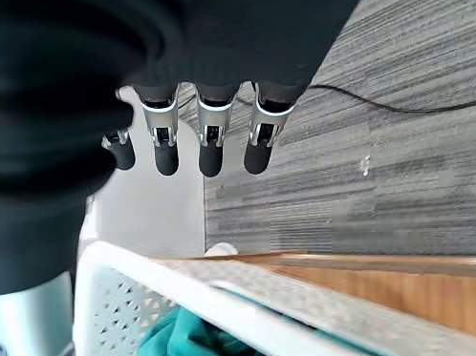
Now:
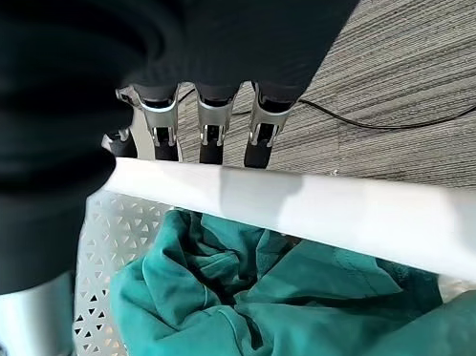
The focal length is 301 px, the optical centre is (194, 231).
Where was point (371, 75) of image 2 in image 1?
[403, 57]
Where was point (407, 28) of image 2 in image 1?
[441, 6]
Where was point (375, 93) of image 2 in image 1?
[408, 75]
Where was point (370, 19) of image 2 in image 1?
out of view
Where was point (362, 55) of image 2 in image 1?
[393, 37]
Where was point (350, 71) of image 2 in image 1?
[380, 53]
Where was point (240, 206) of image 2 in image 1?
moved
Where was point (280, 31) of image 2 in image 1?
on the gripper
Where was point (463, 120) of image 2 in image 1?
out of view
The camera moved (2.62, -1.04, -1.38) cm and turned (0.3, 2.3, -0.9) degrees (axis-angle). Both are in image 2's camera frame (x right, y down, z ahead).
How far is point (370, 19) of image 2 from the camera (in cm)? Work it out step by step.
Match in image 1: out of view, so can't triangulate
Depth by eye ≈ 60.9 cm
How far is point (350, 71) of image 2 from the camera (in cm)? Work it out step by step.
Match in image 1: (380, 53)
Lens distortion: small
Corrected for the turn = (380, 53) rotated by (-0.3, -2.3, 0.9) degrees = (366, 62)
Parallax in x = 366 - 350 = 16 px
Pixels from centre = 366 - 194 = 172 px
Depth = (focal length * move right - pixels from centre * move ahead) / parallax = (301 * 2.62 - 172 * (-1.38)) / 16 = (788.62 - (-237.36)) / 16 = 1025.98 / 16 = 64.1 cm
